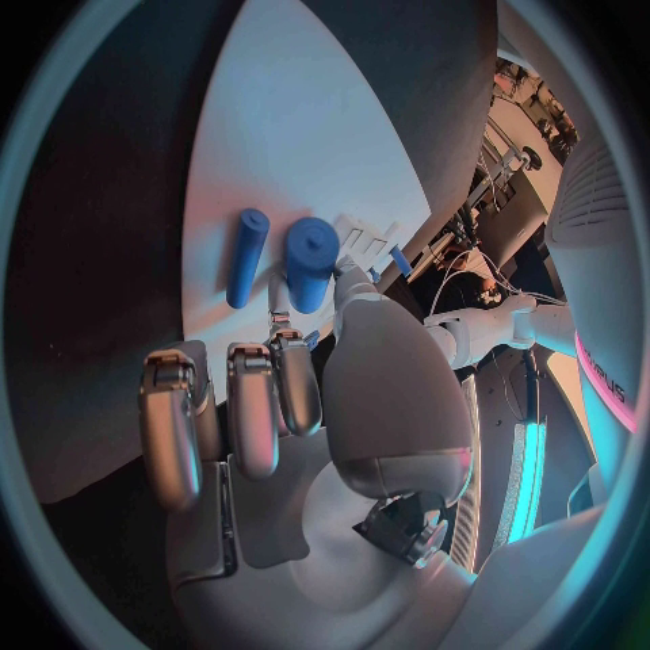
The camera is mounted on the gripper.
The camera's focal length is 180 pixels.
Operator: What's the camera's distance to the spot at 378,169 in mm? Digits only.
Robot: 115
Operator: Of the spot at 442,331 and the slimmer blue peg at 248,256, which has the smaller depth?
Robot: slimmer blue peg at 248,256
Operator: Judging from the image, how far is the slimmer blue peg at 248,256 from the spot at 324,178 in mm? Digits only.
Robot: 57
